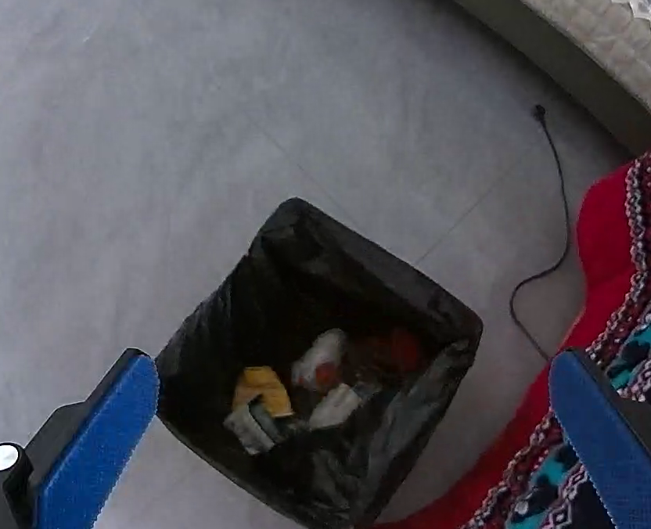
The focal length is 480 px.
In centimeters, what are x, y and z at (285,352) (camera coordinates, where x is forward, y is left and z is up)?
(73.8, 6.3, -13.6)

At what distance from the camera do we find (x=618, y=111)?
2.549 ft

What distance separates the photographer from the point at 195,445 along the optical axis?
53.3cm

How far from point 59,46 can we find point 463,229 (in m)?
1.033

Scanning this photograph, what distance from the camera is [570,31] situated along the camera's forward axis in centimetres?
71.9

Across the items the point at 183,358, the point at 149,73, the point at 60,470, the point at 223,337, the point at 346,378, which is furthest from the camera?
the point at 149,73

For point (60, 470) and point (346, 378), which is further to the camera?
point (346, 378)

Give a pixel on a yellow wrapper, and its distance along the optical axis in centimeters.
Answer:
(264,386), 71.8 centimeters

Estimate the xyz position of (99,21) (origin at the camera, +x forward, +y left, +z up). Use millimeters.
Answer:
(1004, 577, 592)

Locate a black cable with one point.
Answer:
(565, 217)

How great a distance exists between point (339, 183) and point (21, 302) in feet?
2.118

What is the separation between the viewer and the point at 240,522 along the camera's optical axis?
2.221 ft

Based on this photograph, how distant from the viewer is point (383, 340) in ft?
2.357

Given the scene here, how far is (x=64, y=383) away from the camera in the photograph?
0.729 m

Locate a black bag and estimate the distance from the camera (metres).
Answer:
[409,273], 0.614 metres

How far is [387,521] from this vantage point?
2.282ft

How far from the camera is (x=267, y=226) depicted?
623 mm

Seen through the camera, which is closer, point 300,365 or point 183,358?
point 183,358

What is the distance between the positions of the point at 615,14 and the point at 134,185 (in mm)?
925

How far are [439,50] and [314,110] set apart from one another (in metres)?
0.357
